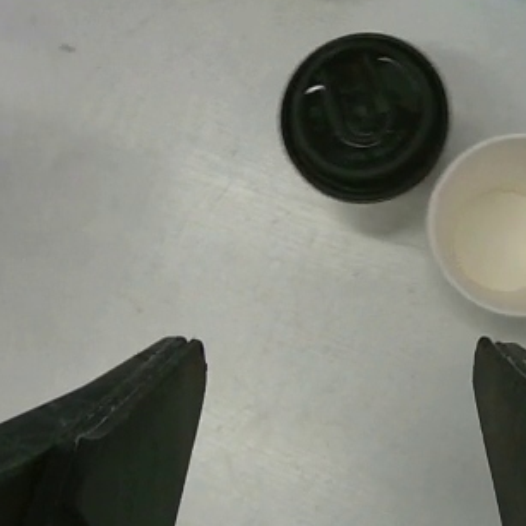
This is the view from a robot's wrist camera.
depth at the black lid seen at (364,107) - 34 cm.
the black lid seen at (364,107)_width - 8 cm.
